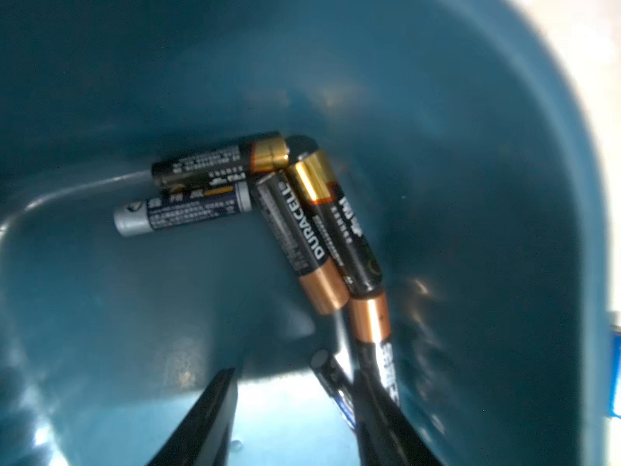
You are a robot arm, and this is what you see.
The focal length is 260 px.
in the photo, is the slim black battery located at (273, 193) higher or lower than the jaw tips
Higher.

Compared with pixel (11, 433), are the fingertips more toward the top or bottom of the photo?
Top.

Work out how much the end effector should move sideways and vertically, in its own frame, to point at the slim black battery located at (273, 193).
Left by 10 mm, up by 60 mm.

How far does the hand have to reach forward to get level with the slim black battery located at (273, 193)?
20 mm.

